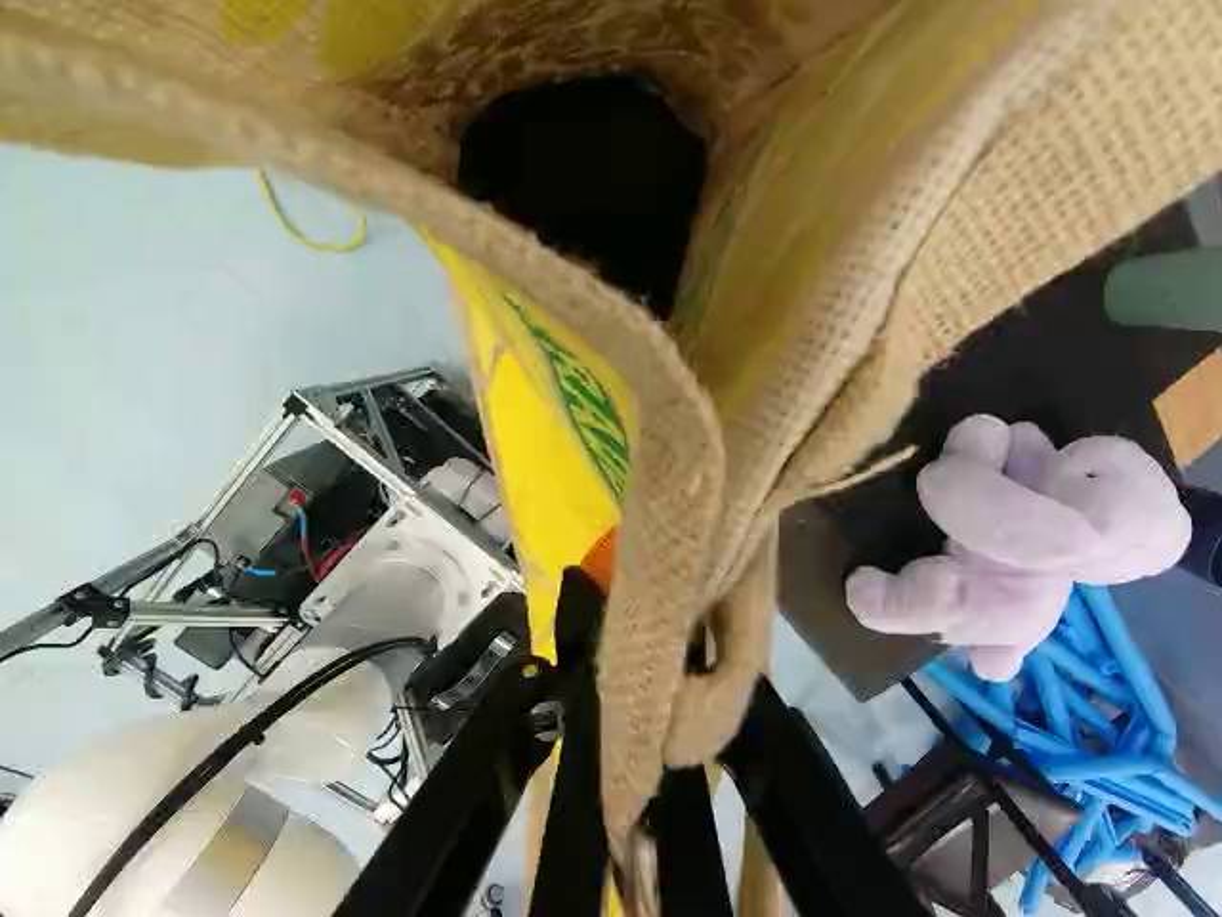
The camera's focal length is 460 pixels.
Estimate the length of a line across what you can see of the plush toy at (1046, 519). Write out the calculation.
Physical size ≈ 25.0 cm
Opposite edges: (962, 644), (1103, 436)
Size in the image = sqrt((1103 - 962)^2 + (644 - 436)^2) = 251 px
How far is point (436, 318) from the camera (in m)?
1.10
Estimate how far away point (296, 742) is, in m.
0.39
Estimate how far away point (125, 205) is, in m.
0.98
